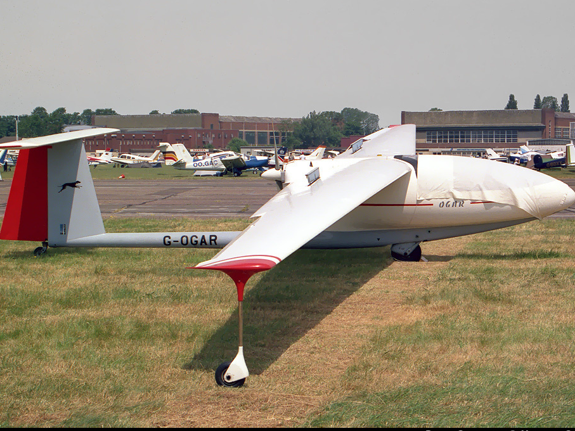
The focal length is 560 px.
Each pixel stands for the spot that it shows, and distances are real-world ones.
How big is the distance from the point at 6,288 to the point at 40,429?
22.2 ft

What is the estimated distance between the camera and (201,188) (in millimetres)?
40189

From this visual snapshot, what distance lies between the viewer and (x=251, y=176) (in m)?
55.3

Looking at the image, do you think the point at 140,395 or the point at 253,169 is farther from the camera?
the point at 253,169

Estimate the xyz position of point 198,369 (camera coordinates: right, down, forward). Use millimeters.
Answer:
(-1190, 2046, 7444)

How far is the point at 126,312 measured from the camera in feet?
32.8

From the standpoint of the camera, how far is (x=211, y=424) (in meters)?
5.95

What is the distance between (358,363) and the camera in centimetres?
755

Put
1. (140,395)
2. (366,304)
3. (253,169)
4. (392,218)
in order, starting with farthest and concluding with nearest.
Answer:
(253,169) → (392,218) → (366,304) → (140,395)

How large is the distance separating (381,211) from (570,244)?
6.58m

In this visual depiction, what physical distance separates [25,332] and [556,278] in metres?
10.4

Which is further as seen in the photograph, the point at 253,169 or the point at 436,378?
the point at 253,169

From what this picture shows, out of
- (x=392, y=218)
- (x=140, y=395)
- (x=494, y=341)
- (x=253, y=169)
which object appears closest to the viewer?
(x=140, y=395)

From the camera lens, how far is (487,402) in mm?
6237

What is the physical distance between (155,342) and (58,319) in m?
2.27

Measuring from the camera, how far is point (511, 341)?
27.0 ft

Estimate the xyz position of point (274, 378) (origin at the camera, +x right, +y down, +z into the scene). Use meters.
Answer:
(-0.17, 2.07, 7.11)

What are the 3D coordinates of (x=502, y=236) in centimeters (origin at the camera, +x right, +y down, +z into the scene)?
(669, 64, 1760)

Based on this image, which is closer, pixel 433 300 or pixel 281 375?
pixel 281 375

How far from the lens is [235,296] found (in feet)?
36.2

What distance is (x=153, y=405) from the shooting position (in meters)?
6.34

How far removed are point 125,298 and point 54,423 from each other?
16.4 feet

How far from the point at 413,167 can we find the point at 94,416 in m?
9.31
